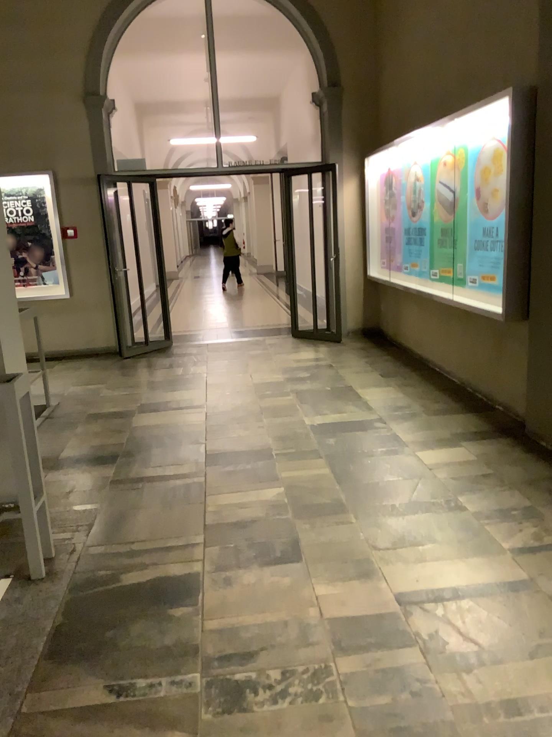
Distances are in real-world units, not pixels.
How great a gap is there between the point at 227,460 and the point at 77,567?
1.32 metres

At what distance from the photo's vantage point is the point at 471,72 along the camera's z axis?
4582mm

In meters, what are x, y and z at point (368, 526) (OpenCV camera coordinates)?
(0.45, 0.81, 2.95)

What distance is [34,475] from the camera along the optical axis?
2.68m

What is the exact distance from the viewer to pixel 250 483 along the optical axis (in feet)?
11.6

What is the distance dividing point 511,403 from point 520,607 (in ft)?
7.09

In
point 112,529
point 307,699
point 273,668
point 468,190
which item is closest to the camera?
point 307,699

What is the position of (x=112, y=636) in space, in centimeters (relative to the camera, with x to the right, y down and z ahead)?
(-61, 103, 226)

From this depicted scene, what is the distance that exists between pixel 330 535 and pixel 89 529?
1.21 metres

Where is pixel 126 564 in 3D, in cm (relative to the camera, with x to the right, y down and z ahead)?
(-67, 92, 274)

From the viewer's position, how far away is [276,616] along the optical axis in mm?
2322

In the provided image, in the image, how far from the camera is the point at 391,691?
75.4 inches

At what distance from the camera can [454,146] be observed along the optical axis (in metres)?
4.90

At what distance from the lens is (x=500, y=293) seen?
162 inches

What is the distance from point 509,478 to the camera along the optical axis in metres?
3.39

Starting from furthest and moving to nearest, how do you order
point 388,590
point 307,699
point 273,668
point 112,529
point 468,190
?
point 468,190, point 112,529, point 388,590, point 273,668, point 307,699

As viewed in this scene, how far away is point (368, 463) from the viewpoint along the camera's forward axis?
371cm

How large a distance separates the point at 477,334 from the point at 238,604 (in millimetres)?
3081

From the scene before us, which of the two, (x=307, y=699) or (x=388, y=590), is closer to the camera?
(x=307, y=699)

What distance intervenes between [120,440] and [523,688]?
312cm

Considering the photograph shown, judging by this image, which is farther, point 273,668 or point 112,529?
point 112,529

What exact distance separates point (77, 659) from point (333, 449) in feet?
7.15
